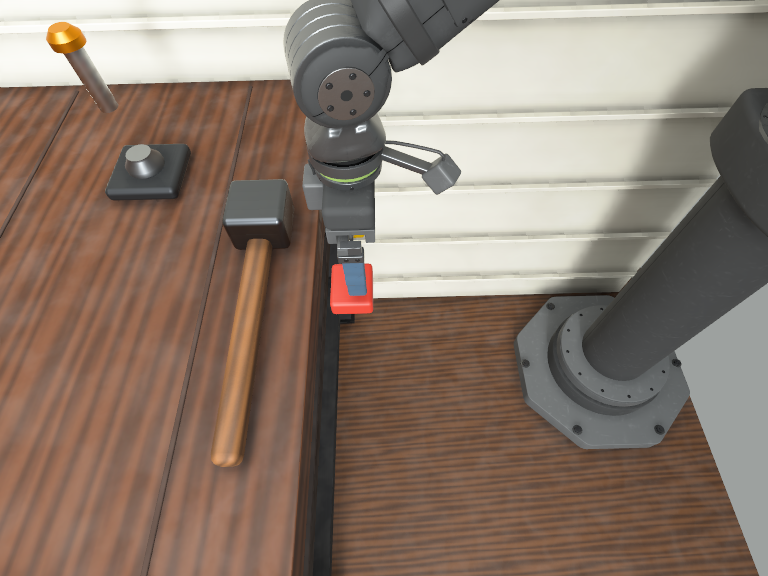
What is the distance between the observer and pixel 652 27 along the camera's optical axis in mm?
711

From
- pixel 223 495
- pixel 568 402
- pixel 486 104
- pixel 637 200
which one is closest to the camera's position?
pixel 223 495

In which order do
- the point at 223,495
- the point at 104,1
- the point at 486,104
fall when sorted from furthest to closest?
the point at 486,104 > the point at 104,1 > the point at 223,495

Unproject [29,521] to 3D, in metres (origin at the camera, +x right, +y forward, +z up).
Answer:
(-0.338, 0.421, -0.223)

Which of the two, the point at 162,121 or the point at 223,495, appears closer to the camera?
the point at 223,495

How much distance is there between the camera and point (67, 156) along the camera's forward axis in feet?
2.236

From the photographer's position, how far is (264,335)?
1.702ft

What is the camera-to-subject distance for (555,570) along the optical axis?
1.048 meters

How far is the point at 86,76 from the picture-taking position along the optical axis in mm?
507

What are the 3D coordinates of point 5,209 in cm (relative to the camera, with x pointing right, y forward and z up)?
(-53.7, 62.7, 11.1)

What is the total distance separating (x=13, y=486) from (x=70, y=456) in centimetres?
5.4

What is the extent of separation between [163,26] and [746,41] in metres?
0.940

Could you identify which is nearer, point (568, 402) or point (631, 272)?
point (568, 402)

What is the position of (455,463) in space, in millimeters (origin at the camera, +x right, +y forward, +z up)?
(190, 1175, -467)

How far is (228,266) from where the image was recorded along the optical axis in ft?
1.871

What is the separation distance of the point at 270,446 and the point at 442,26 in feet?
1.326

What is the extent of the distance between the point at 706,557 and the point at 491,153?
1083 millimetres

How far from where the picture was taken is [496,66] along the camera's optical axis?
762 mm

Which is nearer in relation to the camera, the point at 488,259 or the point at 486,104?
the point at 486,104

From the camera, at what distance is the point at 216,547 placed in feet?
1.338

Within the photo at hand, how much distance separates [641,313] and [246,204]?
817 mm

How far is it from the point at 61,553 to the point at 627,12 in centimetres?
97.7

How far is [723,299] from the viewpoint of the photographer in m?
0.779
